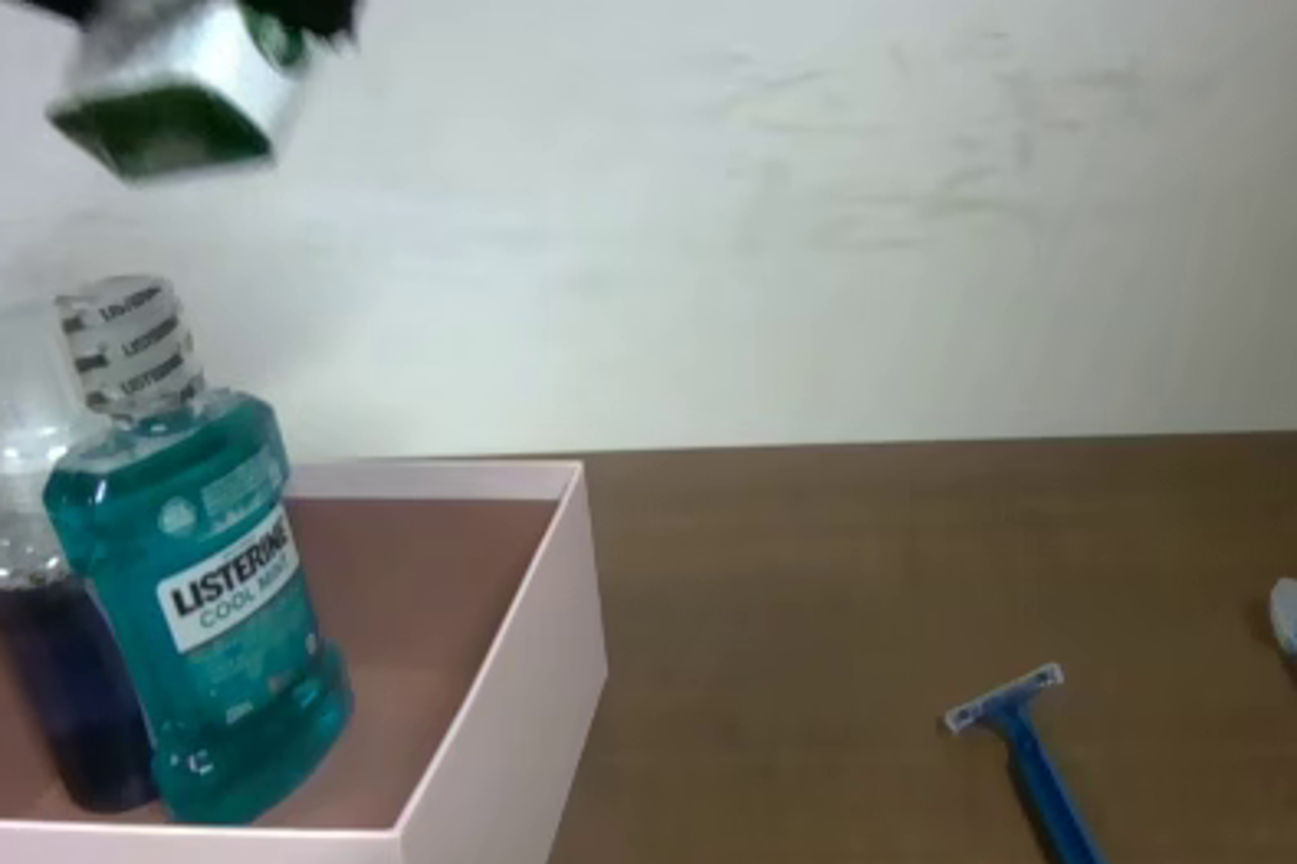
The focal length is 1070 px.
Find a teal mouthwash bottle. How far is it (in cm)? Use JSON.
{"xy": [169, 510], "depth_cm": 30.2}
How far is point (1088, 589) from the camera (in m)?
0.47
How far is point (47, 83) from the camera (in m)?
0.54
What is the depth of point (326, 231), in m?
0.58
